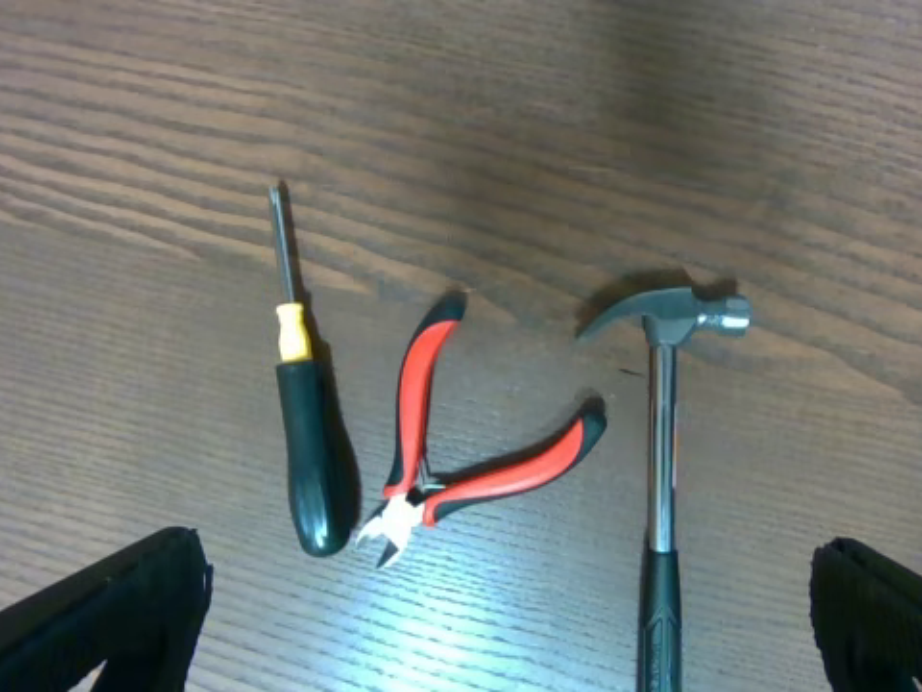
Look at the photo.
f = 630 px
If the two objects switched spots, which would shift left in the camera's view, the hammer at (675, 314) or the screwdriver at (321, 502)?
The hammer
Which way should the wrist shift in the image, left or right, to go from hovering above the hammer at (675, 314) to hovering above the screwdriver at (321, 502)?
Left
